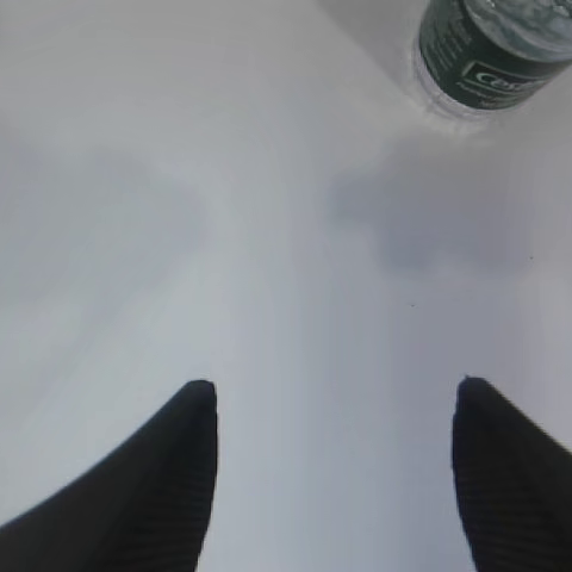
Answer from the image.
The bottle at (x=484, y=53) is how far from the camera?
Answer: approx. 0.204 m
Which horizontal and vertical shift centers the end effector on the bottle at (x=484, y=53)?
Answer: right by 0.052 m, then up by 0.068 m
